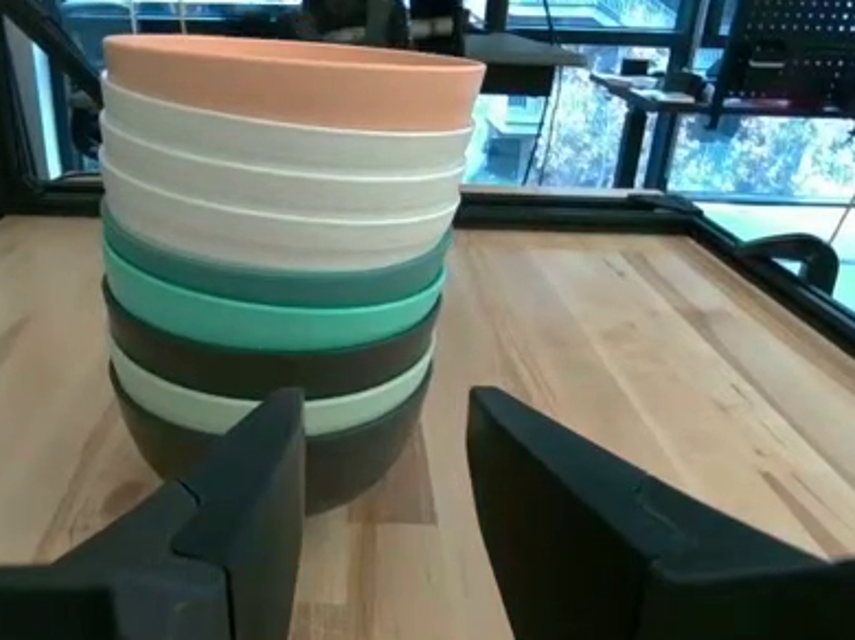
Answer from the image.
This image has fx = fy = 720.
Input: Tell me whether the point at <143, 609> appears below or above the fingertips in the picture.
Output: below
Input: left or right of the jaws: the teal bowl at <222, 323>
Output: left
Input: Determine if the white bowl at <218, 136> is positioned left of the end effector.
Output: yes
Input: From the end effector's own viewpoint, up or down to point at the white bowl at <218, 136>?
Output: up
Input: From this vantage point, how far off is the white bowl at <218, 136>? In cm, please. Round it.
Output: 23
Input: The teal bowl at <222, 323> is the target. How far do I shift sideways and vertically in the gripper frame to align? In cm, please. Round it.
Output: left 5, down 4
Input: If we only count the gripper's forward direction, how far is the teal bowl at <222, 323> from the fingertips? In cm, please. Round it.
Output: 14
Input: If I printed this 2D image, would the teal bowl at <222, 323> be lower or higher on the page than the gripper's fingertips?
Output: higher
